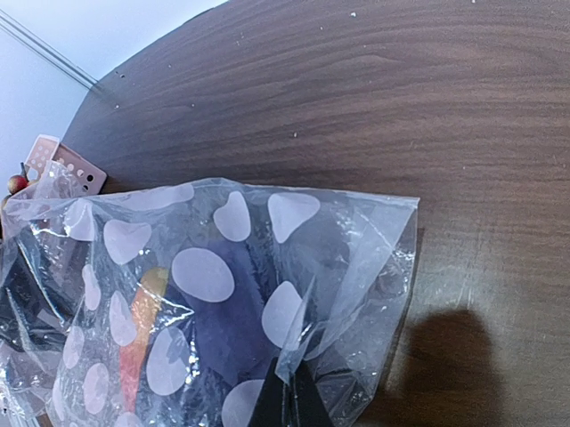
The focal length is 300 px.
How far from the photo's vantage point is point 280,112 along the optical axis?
217mm

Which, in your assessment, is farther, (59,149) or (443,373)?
(59,149)

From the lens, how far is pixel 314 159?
0.606ft

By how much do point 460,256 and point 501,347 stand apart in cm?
4.6

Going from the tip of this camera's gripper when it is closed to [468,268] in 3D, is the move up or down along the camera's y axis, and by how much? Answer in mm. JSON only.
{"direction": "up", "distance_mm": 29}

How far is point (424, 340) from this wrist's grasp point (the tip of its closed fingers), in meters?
0.063

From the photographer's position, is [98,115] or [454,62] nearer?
[454,62]

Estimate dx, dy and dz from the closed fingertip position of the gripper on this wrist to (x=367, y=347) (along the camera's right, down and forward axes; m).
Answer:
(0.034, 0.008, 0.035)

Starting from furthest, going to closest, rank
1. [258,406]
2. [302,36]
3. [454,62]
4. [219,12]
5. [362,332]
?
[219,12]
[302,36]
[454,62]
[362,332]
[258,406]

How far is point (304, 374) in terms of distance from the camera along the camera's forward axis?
7.9 centimetres

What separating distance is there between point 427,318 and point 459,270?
0.026 m

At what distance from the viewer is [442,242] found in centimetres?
12.9

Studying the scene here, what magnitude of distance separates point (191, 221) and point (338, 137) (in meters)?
0.101

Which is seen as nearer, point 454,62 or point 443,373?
point 443,373

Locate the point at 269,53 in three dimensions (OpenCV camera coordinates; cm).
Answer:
(-1.9, -15.0, 26.0)

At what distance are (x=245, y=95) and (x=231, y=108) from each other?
17mm

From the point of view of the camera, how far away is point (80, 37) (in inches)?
21.08

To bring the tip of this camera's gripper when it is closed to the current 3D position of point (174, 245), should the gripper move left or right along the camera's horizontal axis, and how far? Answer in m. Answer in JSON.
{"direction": "left", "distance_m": 0.058}

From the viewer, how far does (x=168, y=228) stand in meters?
0.145

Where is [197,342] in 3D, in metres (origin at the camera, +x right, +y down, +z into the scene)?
(-0.039, 0.056, 0.117)

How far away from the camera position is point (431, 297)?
0.402 feet

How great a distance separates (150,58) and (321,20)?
14.60 inches

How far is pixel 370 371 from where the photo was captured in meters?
0.122

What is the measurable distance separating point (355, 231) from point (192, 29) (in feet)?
1.459

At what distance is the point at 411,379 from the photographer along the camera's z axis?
112mm

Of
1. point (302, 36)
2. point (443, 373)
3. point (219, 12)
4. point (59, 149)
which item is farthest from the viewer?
point (219, 12)

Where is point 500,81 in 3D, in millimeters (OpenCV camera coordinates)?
(127, -79, 139)
